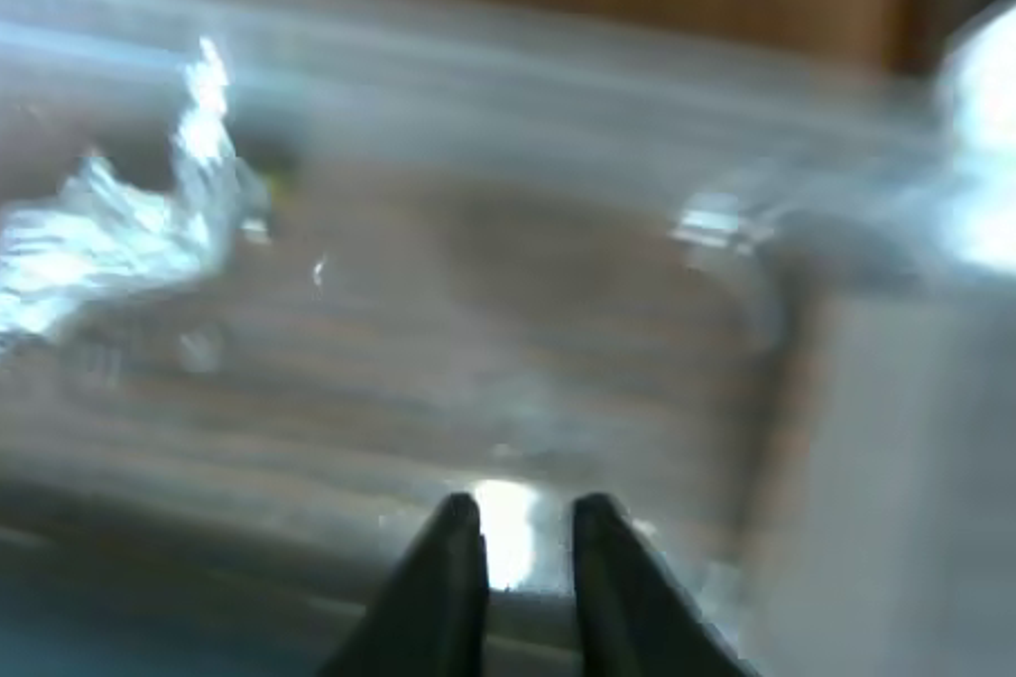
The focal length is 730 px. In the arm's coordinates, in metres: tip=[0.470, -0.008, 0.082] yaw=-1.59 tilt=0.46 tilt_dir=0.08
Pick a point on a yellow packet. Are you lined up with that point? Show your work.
Yellow packet: pixel (30, 276)
Where the gripper would land: (542, 404)
Error right in the image ~ -0.138 m
Error up in the image ~ 0.032 m
Image right, in the arm's axes = (cos(yaw), sin(yaw)) = (cos(-1.59), sin(-1.59)) = (-0.019, -1.000)
Image up, in the arm's axes = (-sin(yaw), cos(yaw)) = (1.000, -0.019)
Move = error right * image right + error up * image up = -0.138 * (-0.019, -1.000) + 0.032 * (1.000, -0.019) = (0.035, 0.137) m
Target = tip + move = (0.470, -0.008) + (0.035, 0.137) = (0.505, 0.129) m
Distance to move = sqrt(0.035**2 + 0.137**2) = 0.141 m
Lined up (within 0.02 m)? 0.141 >= 0.02, so no
